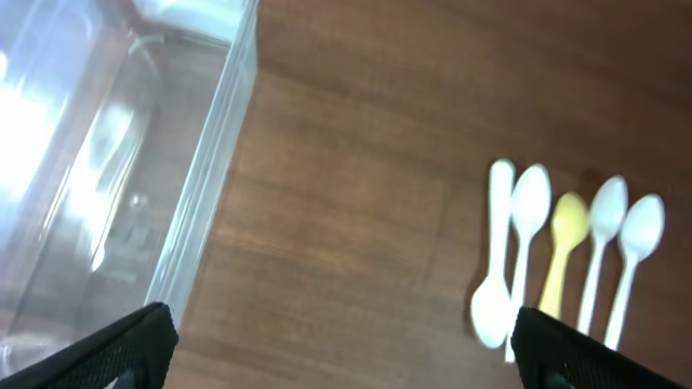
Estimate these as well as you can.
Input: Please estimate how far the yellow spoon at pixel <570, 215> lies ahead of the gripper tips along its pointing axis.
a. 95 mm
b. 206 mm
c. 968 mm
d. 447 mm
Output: b.
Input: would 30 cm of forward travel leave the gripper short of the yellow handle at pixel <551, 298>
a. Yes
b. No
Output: b.
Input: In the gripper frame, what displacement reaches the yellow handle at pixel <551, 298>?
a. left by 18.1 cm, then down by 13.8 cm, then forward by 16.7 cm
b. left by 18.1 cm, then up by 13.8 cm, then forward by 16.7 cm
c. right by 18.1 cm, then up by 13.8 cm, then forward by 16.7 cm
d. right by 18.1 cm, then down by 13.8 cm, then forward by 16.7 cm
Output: d.
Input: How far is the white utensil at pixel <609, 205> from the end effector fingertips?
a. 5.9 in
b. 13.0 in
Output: b.
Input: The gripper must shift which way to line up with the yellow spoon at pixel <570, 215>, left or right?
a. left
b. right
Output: b.
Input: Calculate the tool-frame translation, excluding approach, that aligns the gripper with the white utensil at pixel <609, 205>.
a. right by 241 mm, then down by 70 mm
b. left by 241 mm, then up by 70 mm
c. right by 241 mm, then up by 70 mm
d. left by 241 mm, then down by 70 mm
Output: a.
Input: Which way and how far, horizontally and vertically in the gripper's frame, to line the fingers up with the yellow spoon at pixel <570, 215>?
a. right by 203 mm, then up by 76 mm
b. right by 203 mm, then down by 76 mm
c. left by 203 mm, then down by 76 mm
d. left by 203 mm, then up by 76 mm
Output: b.
